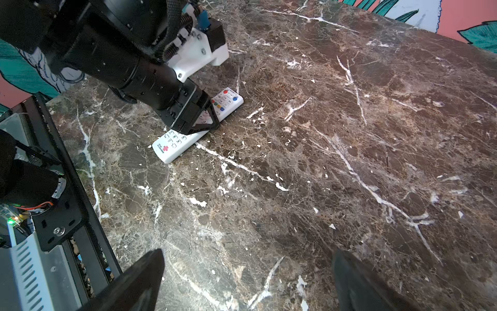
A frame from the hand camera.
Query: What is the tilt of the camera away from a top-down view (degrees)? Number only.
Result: 28
